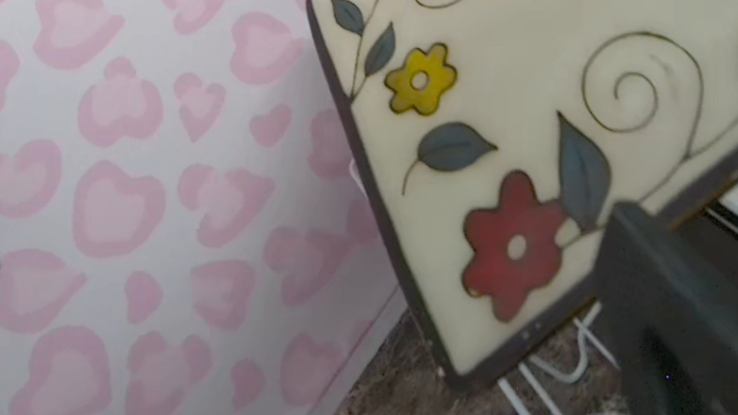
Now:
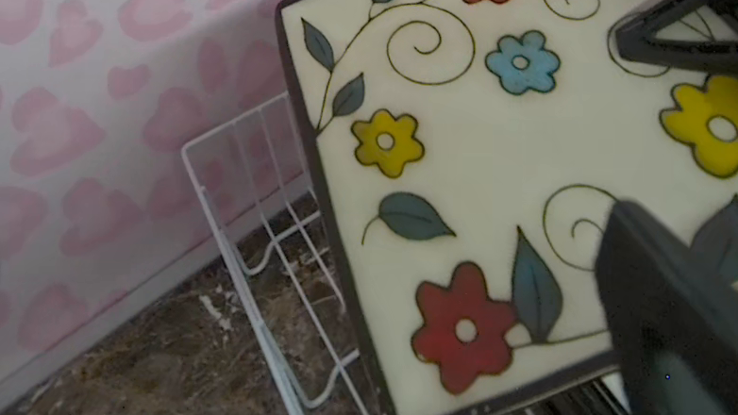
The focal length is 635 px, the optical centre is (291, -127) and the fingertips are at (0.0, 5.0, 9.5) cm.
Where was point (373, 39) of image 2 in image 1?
out of view
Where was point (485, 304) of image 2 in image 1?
[534, 210]
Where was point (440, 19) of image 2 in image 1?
out of view
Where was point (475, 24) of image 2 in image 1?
out of view
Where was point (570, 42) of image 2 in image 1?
out of view
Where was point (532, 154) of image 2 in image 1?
[563, 26]
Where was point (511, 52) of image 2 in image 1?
out of view
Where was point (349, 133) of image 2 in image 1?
[383, 87]
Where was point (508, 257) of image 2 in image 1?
[552, 149]
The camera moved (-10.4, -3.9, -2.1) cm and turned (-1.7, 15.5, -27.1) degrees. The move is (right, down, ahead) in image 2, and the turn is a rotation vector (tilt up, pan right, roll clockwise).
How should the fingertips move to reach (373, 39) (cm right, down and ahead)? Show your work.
In image 1: out of view, so can't triangulate
Depth ~ 35.1 cm
Right of the camera ~ 4.5 cm
Down from the camera ~ 8.6 cm
Offset = (right, down, depth) - fingertips = (4.5, 8.6, 35.1) - (0.0, 5.0, 9.5) = (4.5, 3.6, 25.6) cm
Between the fingers? no
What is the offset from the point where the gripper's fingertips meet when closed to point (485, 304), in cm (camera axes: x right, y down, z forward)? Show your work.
In image 1: (534, 210)
Lens distortion: small
With the camera's turn undone = (534, 210) rotated by (1.7, -15.5, 27.1) degrees = (192, 208)
Disparity in x = 192 - 485 = -293 px
Pixels from centre = 192 - 291 = -99 px
Depth = (focal length * move right - pixels from centre * move ahead) / disparity = (635 * (-10.4) - (-99) * (-2.1)) / (-293) = (-6604 - 207.9) / (-293) = -6811.9 / (-293) = 23.2 cm
Right of the camera ~ 7.1 cm
Down from the camera ~ 14.8 cm
Offset = (right, down, depth) - fingertips = (7.1, 14.8, 23.2) - (0.0, 5.0, 9.5) = (7.1, 9.8, 13.7) cm
Between the fingers? no
